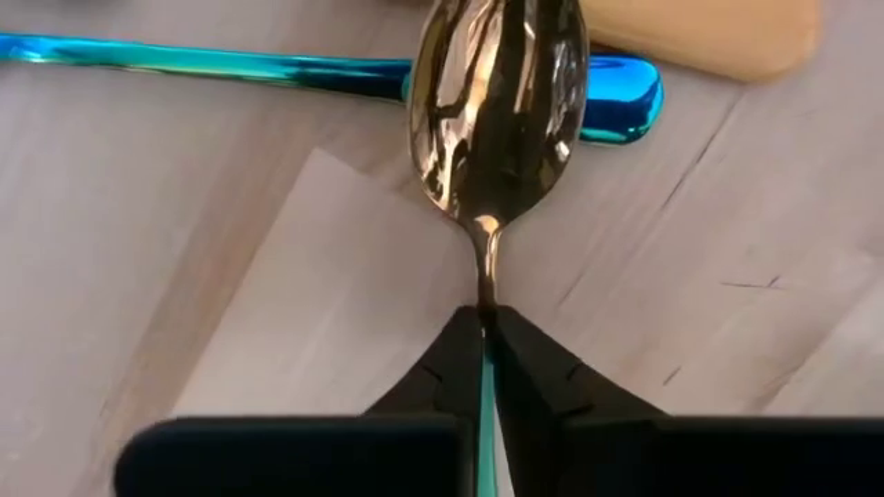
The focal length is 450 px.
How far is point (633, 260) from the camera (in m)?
0.085
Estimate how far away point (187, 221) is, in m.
0.077
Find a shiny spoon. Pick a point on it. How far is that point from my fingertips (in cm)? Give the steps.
Where the fingertips would meet: at (487, 330), depth ≈ 11.0 cm
Shiny spoon: at (499, 80), depth ≈ 7.1 cm
Ahead = object depth - fingertip depth = 7.1 - 11.0 = -3.9 cm
Right of the fingertips ≈ -0.2 cm
Down from the fingertips ≈ -4.6 cm
Straight-line distance = sqrt(ahead^2 + right^2 + down^2) = sqrt((-3.9)^2 + (-0.2)^2 + (-4.6)^2) = 6.0 cm
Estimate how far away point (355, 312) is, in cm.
8.4
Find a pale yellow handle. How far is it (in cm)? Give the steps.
Location: (741, 39)
Edge pixels: (593, 40), (817, 40)
Size in pixels = 817 - 593 = 224 px
True size ≈ 3.7 cm
Distance from the camera = focal length * true size / size in pixels = 450 * 3.7 / 224 = 7.4 cm
